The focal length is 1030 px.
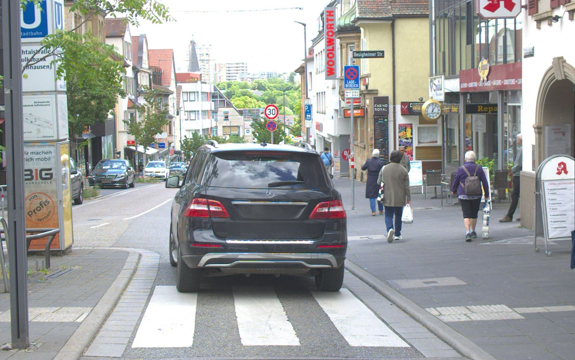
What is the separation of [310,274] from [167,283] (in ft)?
8.04

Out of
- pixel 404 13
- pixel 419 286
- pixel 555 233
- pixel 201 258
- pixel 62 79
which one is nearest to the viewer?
pixel 201 258

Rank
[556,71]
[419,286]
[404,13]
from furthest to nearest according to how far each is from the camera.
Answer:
[404,13] → [556,71] → [419,286]

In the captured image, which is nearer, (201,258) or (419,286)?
(201,258)

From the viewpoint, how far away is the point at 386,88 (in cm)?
4555

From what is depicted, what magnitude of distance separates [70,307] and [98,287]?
1593 millimetres

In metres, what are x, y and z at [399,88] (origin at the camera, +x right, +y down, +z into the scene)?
(5.06, -3.88, 45.55)

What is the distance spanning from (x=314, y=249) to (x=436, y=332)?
193 cm

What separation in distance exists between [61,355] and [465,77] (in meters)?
31.9

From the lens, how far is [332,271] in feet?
35.9

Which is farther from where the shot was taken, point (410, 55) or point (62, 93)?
point (410, 55)

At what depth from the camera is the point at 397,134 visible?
149 feet

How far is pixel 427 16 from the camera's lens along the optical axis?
45.3 meters

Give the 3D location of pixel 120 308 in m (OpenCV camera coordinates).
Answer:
(-1.71, 1.36, 10.64)

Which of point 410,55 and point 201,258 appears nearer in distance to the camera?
point 201,258

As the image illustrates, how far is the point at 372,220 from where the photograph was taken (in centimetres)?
2407

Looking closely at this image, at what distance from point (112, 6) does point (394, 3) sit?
33.9m

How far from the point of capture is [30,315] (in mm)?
10017

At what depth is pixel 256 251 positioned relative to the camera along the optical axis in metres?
10.8

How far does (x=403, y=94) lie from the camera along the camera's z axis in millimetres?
45560

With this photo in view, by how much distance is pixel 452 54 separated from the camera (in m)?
40.6

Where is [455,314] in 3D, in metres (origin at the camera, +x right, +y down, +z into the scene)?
(1.68, 1.36, 10.15)

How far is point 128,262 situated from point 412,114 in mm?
31590
